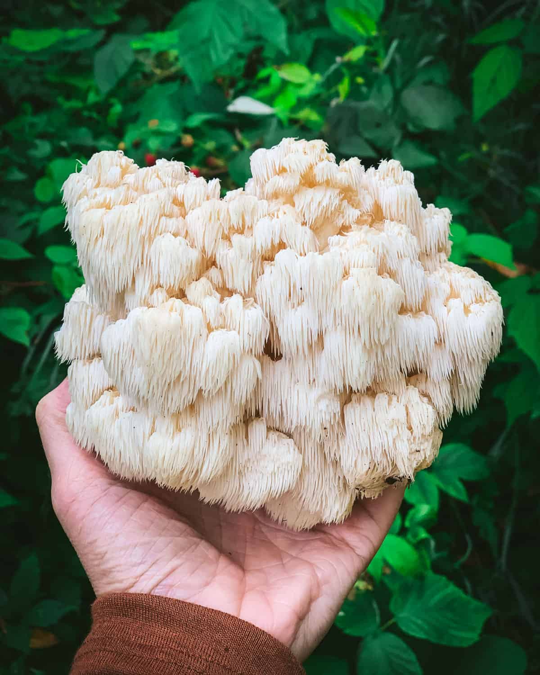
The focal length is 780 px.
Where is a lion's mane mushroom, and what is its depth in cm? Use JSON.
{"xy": [268, 327], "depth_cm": 32.5}
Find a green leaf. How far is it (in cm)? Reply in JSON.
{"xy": [437, 611], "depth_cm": 42.5}
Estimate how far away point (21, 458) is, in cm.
49.6
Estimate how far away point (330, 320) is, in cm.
31.8
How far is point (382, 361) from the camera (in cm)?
32.9
